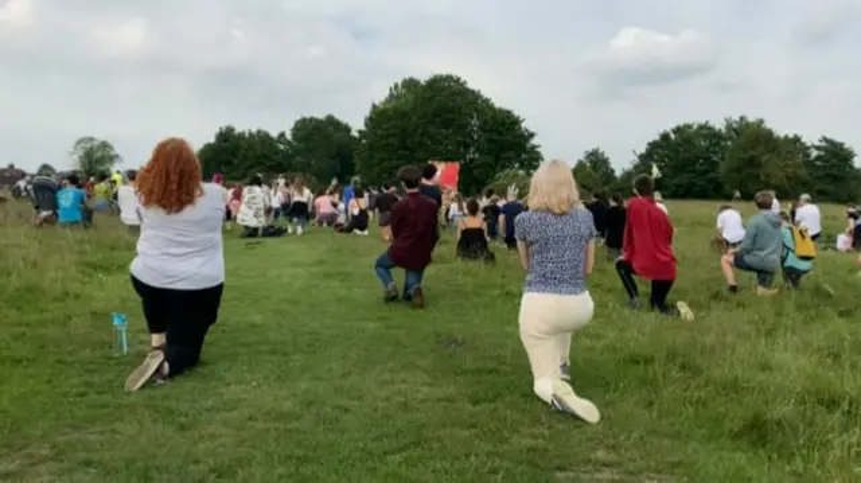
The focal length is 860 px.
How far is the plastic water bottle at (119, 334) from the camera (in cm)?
786.7
